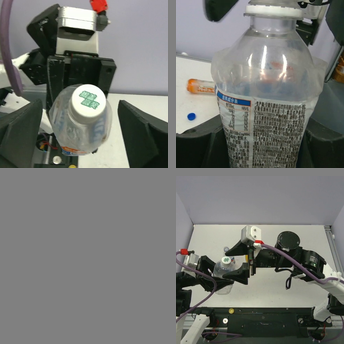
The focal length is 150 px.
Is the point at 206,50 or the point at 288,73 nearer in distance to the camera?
the point at 288,73

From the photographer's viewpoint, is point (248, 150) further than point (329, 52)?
No

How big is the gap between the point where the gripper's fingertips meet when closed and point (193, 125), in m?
0.56

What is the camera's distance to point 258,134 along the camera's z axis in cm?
6.7

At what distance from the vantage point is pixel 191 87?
28.00 inches

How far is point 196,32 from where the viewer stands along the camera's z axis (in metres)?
0.92

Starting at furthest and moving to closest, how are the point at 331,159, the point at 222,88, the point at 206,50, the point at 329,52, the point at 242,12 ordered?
1. the point at 206,50
2. the point at 329,52
3. the point at 242,12
4. the point at 222,88
5. the point at 331,159

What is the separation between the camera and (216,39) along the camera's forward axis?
0.92 m

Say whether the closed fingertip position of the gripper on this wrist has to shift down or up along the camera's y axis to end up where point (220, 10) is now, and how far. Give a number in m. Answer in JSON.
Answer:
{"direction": "up", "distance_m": 0.066}

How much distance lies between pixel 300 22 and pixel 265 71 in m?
0.46

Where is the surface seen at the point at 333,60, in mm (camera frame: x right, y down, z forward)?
(424, -135, 834)

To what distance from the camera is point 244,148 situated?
71 mm

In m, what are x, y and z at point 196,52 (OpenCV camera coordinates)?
(-0.403, -0.201, 1.006)

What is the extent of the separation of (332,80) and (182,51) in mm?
986

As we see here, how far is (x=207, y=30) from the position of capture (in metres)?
0.90

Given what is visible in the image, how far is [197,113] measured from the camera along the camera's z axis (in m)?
0.66

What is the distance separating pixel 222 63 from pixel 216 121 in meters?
0.04

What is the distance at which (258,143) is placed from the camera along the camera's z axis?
0.224 ft

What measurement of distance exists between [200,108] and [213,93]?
92 millimetres

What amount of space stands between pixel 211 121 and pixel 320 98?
79.3 centimetres

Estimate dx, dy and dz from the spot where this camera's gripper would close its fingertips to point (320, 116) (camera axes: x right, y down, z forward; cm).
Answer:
(28.4, 13.9, 55.5)

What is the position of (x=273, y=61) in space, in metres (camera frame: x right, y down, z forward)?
(0.006, -0.010, 0.063)

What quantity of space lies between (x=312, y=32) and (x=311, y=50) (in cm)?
44.7

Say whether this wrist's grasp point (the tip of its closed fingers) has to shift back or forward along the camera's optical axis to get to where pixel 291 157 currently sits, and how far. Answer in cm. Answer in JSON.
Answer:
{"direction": "back", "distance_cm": 7.9}

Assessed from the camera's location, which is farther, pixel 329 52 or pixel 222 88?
pixel 329 52

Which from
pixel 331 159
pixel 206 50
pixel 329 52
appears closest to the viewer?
pixel 331 159

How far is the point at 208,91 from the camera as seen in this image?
2.383 ft
